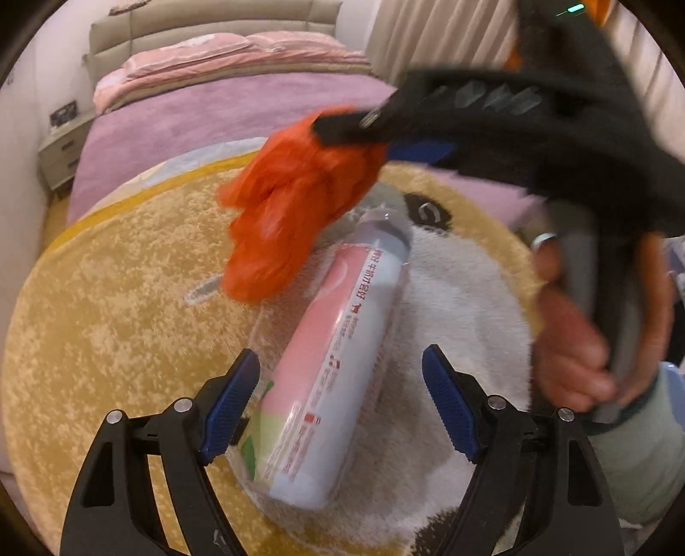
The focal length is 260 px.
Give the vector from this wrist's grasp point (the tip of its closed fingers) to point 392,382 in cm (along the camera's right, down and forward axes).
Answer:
(3.0, 2.5, 1.6)

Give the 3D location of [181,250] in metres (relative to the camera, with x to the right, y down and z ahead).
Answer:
(-0.111, -0.022, 0.156)

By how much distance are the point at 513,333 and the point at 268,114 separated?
34.20 inches

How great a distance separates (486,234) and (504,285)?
62 millimetres

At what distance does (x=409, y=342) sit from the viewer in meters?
0.162

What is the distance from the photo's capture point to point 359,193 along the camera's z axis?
143mm

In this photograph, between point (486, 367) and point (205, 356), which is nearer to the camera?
point (205, 356)

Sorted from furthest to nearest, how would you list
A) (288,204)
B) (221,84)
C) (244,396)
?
1. (221,84)
2. (288,204)
3. (244,396)

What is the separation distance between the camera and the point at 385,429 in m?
0.131

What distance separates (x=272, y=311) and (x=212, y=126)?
0.739m

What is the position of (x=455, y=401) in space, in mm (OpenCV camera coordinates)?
(40, 42, 80)

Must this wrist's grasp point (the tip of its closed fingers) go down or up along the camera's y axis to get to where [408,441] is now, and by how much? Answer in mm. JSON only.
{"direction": "down", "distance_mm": 58}

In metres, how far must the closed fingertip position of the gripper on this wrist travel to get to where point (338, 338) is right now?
0.029

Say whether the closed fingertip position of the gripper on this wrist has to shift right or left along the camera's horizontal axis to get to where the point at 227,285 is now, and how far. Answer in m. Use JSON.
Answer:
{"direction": "left", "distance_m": 0.055}

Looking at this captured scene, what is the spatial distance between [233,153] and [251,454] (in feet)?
0.815

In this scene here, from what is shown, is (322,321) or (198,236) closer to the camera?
(322,321)

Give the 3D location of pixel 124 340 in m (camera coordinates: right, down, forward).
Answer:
(-0.133, 0.035, 0.116)

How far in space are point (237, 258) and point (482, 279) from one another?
0.640 ft

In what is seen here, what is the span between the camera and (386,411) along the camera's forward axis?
13.7 cm

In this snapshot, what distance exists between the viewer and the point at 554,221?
76 millimetres

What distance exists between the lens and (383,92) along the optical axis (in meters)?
1.170

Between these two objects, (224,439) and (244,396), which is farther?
(244,396)

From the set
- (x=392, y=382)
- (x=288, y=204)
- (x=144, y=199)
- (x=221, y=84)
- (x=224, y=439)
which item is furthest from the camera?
(x=221, y=84)

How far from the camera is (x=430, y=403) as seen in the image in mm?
144

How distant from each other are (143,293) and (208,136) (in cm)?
64.5

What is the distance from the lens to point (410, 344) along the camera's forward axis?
16.2cm

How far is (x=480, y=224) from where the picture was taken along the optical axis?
0.249 metres
